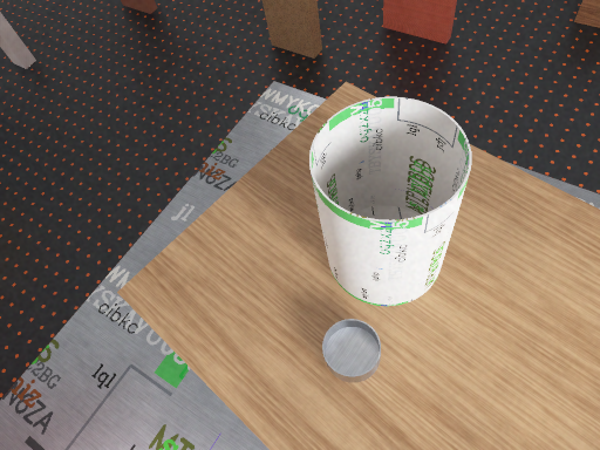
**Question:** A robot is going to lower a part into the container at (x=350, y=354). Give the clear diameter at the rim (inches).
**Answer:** about 2 in

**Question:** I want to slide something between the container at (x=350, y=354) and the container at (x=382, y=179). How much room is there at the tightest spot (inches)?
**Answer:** about 1 in

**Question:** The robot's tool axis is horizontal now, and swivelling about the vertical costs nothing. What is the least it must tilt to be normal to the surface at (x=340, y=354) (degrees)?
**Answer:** about 90 deg

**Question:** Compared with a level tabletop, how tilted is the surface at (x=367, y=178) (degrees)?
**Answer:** about 89 deg

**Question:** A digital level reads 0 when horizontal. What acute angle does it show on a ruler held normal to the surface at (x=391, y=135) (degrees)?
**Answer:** about 0 deg

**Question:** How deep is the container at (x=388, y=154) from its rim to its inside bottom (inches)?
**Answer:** about 6 in

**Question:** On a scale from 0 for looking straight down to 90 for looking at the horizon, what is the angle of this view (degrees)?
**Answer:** about 32 deg

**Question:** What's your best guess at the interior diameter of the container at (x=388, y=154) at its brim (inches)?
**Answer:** about 4 in

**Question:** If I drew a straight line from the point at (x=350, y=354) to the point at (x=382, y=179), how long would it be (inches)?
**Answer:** about 6 in

